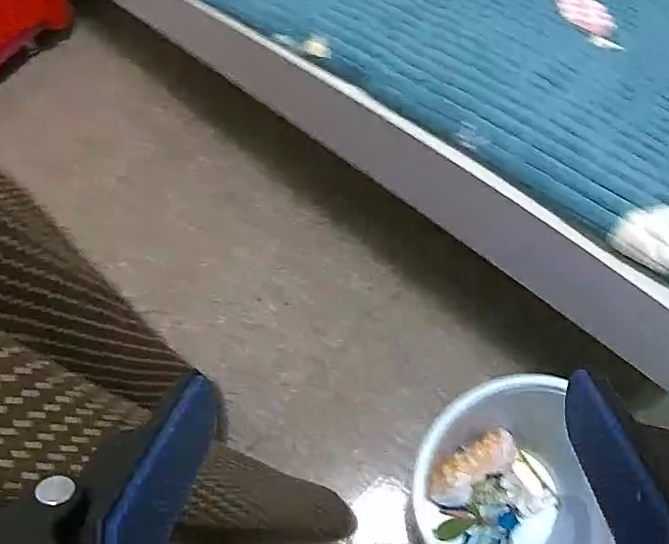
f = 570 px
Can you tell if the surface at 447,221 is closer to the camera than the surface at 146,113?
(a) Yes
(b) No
a
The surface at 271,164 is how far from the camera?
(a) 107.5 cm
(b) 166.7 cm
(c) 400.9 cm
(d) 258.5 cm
a
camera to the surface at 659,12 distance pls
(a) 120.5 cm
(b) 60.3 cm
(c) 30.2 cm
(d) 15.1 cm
b
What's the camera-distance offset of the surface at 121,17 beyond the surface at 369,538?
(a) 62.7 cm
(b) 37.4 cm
a
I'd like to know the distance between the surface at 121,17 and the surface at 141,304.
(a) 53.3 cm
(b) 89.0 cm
b
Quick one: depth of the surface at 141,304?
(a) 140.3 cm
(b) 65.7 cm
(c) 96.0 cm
c
